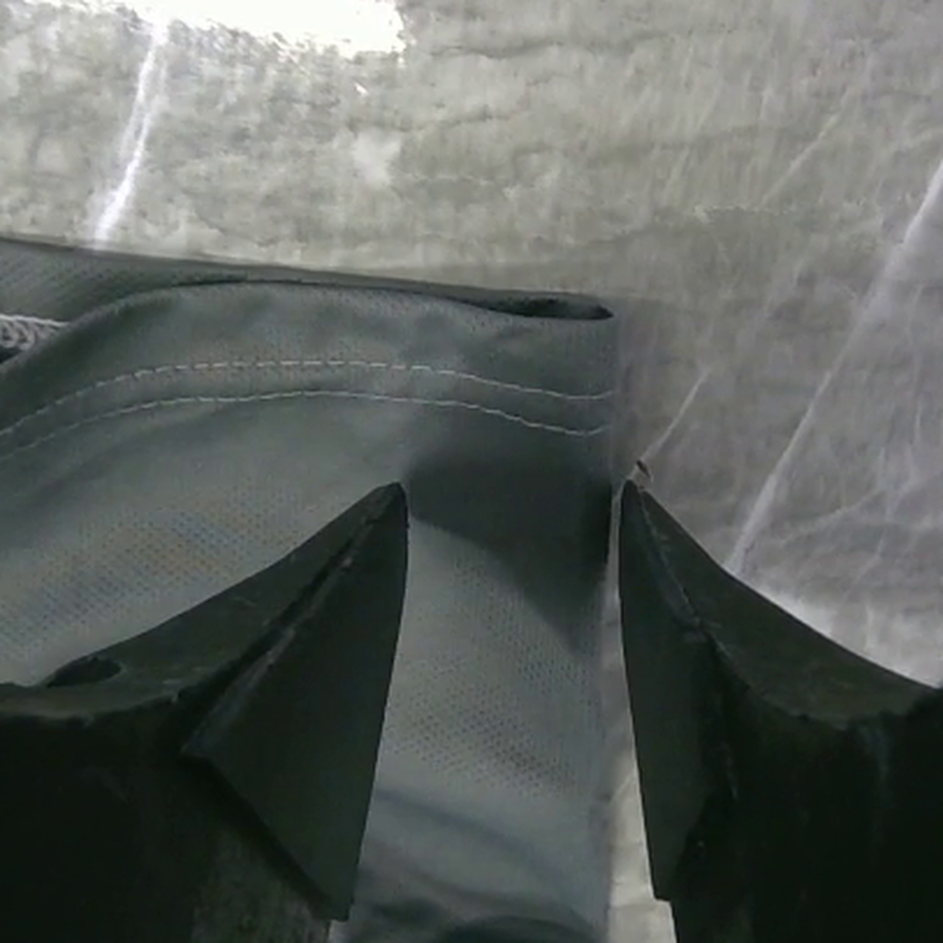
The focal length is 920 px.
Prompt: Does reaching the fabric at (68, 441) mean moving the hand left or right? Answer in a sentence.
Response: For the fabric at (68, 441), it's left.

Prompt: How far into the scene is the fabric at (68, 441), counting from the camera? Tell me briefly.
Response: 15 centimeters.

